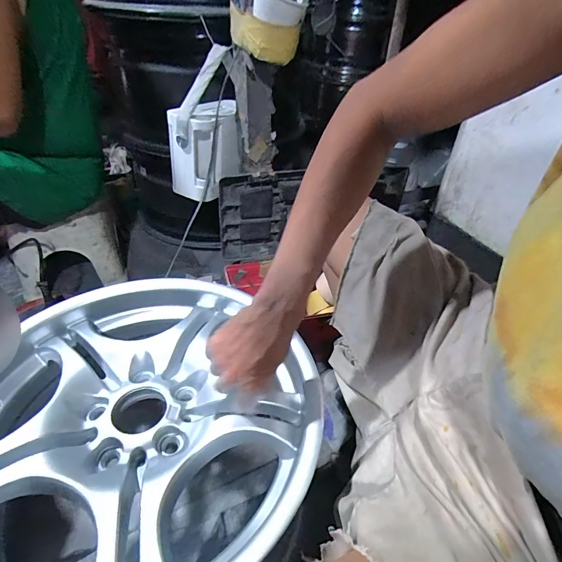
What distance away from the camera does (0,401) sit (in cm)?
47.9

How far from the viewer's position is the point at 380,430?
0.414 m

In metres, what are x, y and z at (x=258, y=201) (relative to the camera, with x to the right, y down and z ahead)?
(-0.047, -0.163, 0.733)

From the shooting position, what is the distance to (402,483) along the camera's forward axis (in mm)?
351

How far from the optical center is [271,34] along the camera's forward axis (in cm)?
52.4

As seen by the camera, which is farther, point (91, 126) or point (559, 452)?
point (91, 126)

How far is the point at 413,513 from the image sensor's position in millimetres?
306

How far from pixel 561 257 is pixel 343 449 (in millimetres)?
541

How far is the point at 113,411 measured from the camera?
473 mm

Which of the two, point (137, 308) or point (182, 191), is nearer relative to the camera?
point (137, 308)

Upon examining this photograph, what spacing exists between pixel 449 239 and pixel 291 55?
0.428 m

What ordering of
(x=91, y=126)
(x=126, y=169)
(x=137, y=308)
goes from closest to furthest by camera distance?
(x=137, y=308)
(x=91, y=126)
(x=126, y=169)

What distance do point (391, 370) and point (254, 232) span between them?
1.465 ft

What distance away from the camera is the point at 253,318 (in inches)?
15.25

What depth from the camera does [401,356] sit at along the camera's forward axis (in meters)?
0.452

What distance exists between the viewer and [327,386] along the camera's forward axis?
27.99 inches

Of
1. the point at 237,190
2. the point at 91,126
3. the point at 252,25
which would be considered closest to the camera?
the point at 252,25

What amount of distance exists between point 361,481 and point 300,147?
131.1 cm

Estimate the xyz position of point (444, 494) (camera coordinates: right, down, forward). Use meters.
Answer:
(0.137, 0.179, 0.300)

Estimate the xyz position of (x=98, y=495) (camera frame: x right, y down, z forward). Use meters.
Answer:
(-0.190, 0.223, 0.371)

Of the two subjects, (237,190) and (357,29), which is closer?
(237,190)

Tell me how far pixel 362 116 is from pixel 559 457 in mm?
305

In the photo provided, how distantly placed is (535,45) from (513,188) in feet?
1.252
